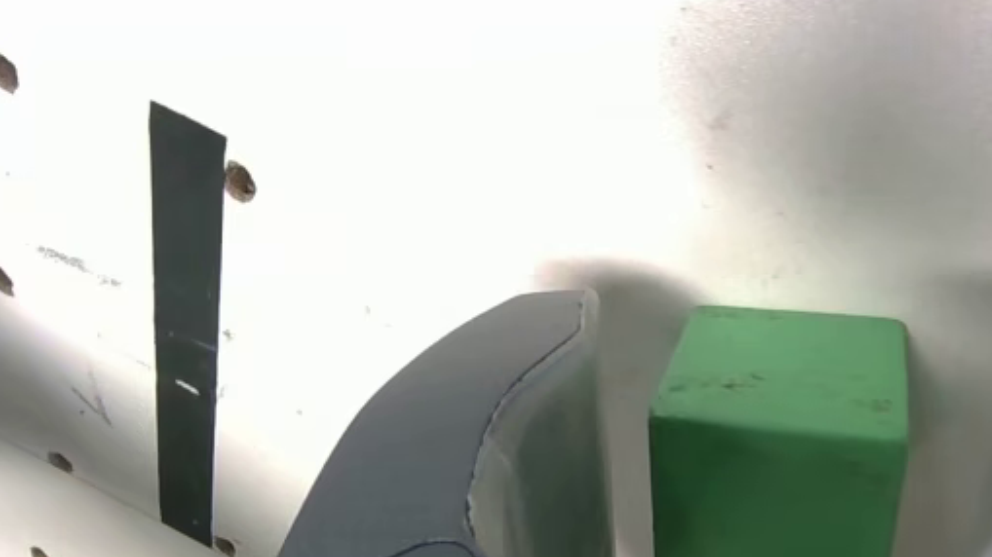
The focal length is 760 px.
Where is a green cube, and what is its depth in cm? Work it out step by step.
Position in the image: (780, 456)
Opposite edges: (649, 447), (906, 465)
Size in the image = √((906 − 649)² + (465 − 447)²) = 258 px
True size ≈ 4.0 cm
Distance from the camera = focal length × true size ÷ size in the image = 760 × 4.0 ÷ 258 = 11.8 cm
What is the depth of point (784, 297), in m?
0.149
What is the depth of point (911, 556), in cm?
17.1
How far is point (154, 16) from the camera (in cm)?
15.9
